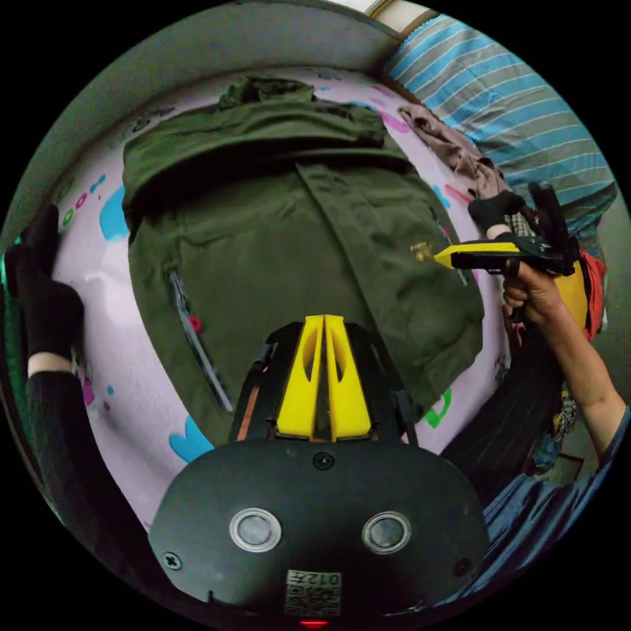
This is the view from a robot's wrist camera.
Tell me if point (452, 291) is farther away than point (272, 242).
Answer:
Yes
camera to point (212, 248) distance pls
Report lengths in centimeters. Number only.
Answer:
16.7
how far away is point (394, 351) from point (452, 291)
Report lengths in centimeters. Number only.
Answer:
15.9
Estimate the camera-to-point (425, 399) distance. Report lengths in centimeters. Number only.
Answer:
22.0
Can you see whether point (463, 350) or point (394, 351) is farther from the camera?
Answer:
point (463, 350)
